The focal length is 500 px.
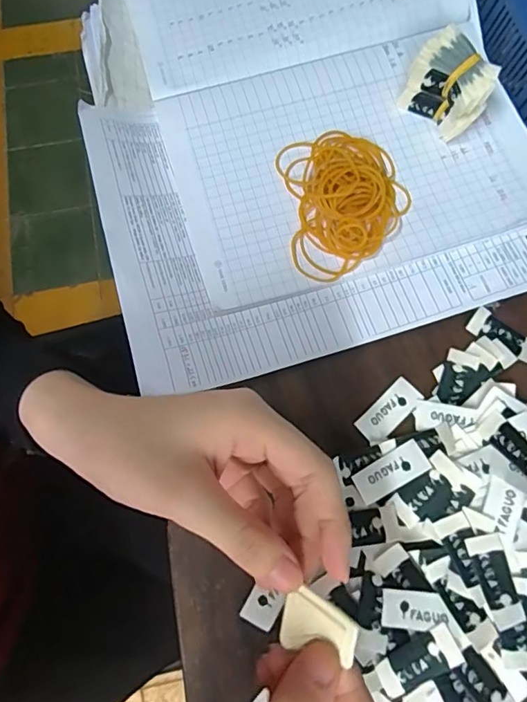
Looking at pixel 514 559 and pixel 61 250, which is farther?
pixel 61 250

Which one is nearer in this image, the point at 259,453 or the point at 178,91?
the point at 259,453

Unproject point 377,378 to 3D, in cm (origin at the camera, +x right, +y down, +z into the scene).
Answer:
(7.5, 1.6, 34.4)

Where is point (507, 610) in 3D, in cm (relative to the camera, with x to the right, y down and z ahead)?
(13.6, 14.2, 31.2)

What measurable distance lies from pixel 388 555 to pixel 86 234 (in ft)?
3.186

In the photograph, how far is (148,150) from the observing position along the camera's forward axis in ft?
1.093

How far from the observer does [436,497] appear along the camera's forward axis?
324mm

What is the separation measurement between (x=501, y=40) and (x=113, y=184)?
310 millimetres

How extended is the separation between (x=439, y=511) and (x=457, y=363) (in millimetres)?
94

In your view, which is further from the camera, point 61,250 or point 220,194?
point 61,250

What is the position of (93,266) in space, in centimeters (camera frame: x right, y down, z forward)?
(-38.8, -19.4, 108.1)

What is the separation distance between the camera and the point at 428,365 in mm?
347

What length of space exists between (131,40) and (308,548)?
0.364 m

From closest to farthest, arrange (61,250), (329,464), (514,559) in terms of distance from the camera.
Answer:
1. (329,464)
2. (514,559)
3. (61,250)

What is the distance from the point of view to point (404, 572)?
317 millimetres

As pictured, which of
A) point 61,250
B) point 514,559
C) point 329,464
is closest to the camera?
point 329,464

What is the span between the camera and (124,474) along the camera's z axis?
21.3 cm

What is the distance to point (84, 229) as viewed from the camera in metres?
1.070

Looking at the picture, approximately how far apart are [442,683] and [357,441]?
0.131 meters

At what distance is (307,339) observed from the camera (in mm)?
331

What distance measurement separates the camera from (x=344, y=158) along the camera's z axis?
1.084ft

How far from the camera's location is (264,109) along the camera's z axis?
341 mm
